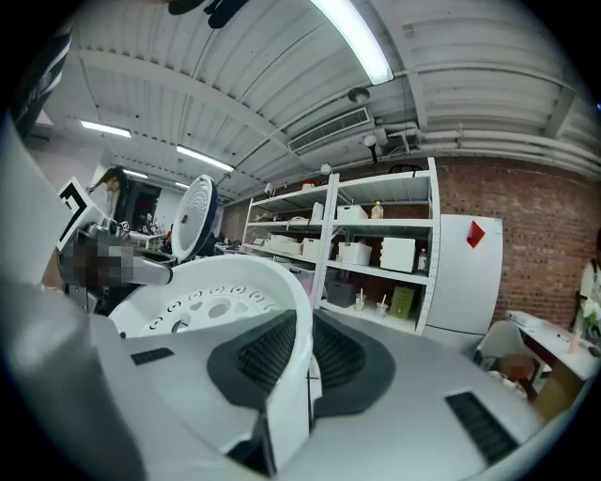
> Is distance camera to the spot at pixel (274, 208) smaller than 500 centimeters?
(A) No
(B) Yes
B
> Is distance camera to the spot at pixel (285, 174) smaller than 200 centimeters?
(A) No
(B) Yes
A
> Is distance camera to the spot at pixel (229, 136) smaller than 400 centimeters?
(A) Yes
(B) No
A
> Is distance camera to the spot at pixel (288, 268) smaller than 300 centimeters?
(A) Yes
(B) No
A
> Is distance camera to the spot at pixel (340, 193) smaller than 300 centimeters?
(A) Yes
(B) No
A
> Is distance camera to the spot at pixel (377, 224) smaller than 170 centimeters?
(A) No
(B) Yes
B
